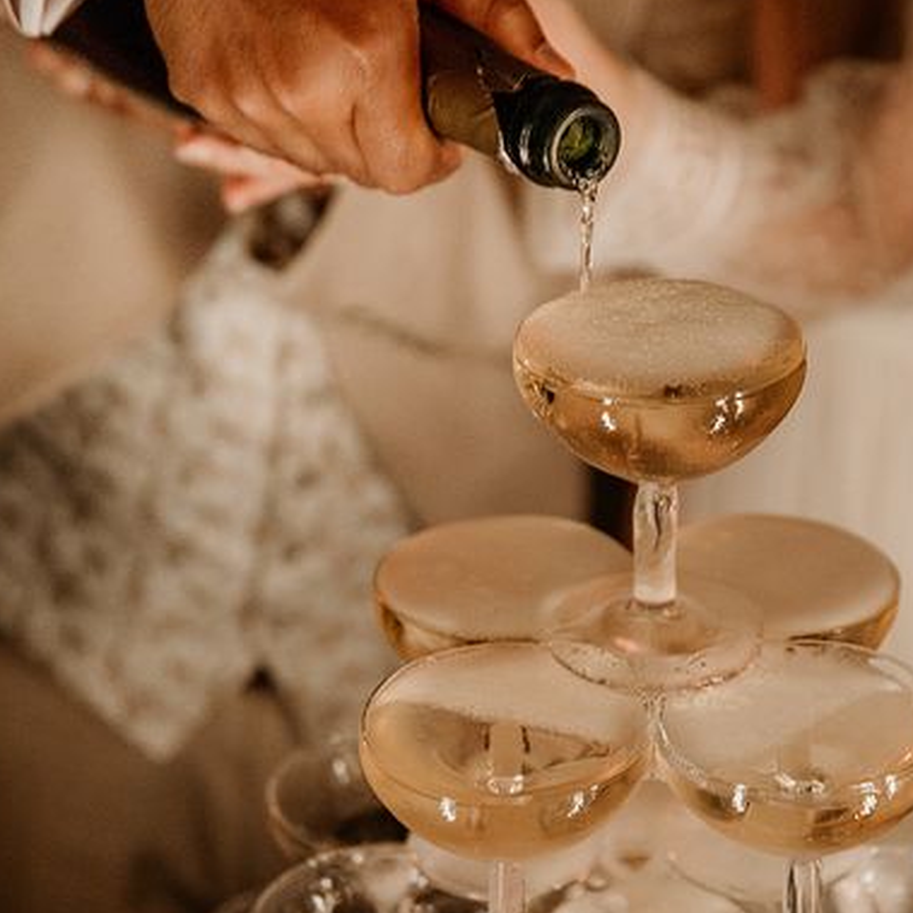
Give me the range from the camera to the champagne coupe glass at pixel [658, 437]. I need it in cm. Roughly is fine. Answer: 88 centimetres
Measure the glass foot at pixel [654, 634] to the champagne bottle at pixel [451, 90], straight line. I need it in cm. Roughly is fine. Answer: 19 centimetres
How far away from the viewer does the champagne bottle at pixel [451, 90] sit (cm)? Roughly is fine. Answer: 95 centimetres
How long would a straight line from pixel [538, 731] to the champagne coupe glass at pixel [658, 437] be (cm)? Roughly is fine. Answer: 10 centimetres
